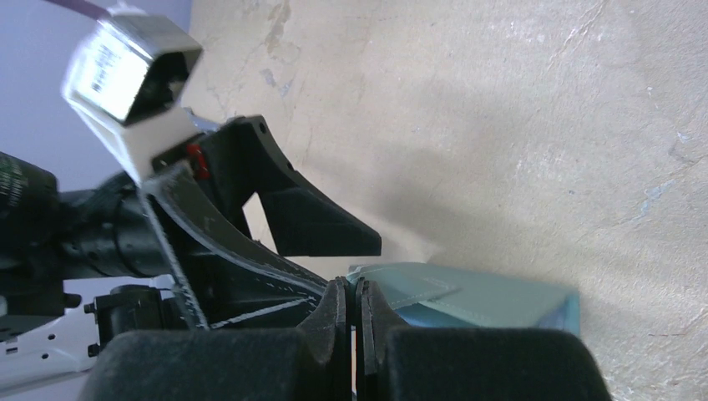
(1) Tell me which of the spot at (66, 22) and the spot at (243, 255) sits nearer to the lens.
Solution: the spot at (243, 255)
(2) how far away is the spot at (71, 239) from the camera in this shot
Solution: 19.4 cm
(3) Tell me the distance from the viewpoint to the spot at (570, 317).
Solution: 19.8 cm
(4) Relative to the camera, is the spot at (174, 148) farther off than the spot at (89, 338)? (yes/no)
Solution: no
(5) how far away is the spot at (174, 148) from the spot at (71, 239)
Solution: 7.8 cm
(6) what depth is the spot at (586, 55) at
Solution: 19.6 cm
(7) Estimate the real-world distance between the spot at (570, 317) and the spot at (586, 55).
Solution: 14.3 cm
